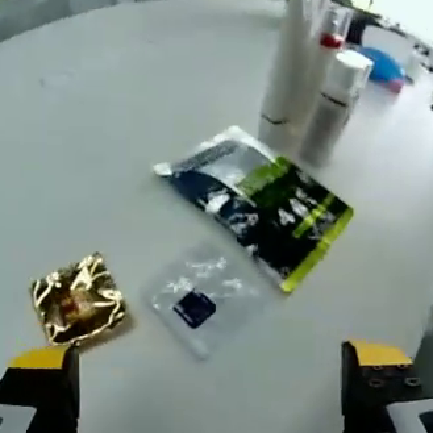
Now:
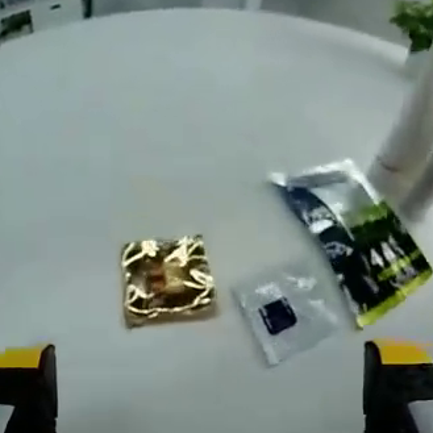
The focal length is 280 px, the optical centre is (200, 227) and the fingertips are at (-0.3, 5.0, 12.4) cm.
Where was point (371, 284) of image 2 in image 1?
[288, 245]
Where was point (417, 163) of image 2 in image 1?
[306, 108]
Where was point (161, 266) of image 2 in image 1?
[70, 295]
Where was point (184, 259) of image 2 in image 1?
[89, 281]
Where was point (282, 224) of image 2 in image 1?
[177, 213]
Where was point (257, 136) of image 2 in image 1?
[135, 132]
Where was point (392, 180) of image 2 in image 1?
[284, 133]
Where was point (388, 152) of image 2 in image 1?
[271, 105]
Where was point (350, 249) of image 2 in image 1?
[255, 216]
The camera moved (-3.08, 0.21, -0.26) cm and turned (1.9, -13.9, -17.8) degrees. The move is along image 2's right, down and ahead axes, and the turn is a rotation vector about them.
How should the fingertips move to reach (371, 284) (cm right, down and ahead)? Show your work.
Same point in image 1: (288, 245)
Lens distortion: too large to triangulate
Depth: about 19.5 cm
Right of the camera: about 14.0 cm
Down from the camera: about 4.7 cm
Offset = (right, down, depth) - fingertips = (14.0, 4.7, 19.5) - (-0.3, 5.0, 12.4) = (14.3, -0.3, 7.1) cm
Between the fingers? no
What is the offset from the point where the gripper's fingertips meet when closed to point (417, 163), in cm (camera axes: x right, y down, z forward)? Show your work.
Same point in image 1: (306, 108)
Lens distortion: too large to triangulate
Depth: about 21.7 cm
Right of the camera: about 22.2 cm
Down from the camera: about -6.5 cm
Offset = (right, down, depth) - fingertips = (22.2, -6.5, 21.7) - (-0.3, 5.0, 12.4) = (22.5, -11.5, 9.3) cm
Between the fingers? no
